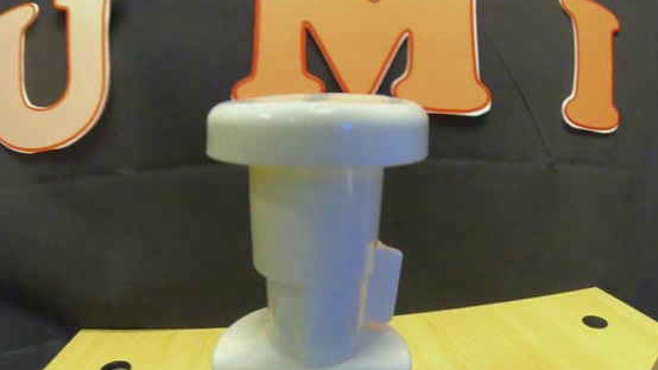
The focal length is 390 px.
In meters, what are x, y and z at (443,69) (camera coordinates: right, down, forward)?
(0.166, -0.199, 0.521)

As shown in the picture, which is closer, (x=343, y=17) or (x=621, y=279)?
(x=343, y=17)

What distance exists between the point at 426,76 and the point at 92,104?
1.567ft

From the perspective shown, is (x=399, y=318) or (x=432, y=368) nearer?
(x=432, y=368)

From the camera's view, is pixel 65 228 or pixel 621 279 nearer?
pixel 65 228

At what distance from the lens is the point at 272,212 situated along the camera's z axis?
69mm

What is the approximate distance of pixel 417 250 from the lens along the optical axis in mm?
594

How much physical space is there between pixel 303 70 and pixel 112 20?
299mm

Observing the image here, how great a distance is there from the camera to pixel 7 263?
1.629 ft

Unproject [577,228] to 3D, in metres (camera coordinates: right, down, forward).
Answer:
(0.481, 0.068, 0.620)

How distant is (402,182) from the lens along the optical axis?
1.852 ft

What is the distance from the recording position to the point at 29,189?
479 millimetres

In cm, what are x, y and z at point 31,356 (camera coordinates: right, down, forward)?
(-61.5, 36.0, 52.4)

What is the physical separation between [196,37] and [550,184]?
61.7 cm

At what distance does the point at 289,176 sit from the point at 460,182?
55.1 centimetres

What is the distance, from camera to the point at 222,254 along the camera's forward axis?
0.54 meters

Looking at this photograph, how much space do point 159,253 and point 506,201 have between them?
56.6 cm

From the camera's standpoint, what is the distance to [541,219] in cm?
60.5

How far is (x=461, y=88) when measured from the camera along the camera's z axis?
532mm

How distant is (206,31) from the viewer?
0.47 metres

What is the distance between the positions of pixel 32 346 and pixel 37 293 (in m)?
0.16
